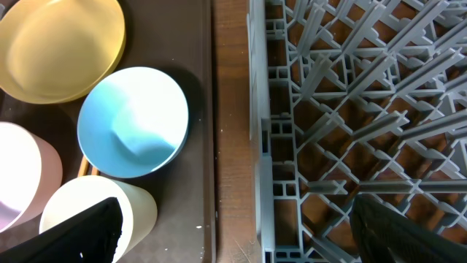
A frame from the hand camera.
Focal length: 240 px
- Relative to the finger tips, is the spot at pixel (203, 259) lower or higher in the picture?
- lower
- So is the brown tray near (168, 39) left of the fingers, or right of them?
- left
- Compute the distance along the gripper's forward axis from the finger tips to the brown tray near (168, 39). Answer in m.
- 0.269 m
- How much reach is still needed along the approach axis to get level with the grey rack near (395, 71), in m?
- 0.204 m
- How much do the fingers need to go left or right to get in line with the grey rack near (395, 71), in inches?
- 7.4 in right
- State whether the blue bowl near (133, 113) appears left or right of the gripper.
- left
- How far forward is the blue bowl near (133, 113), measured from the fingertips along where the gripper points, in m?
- 0.197 m
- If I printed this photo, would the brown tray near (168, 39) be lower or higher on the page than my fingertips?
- higher
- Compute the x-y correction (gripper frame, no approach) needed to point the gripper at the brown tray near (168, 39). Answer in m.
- 0.087 m left / 0.051 m up
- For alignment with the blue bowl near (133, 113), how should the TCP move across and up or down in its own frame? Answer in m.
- 0.120 m left / 0.030 m down
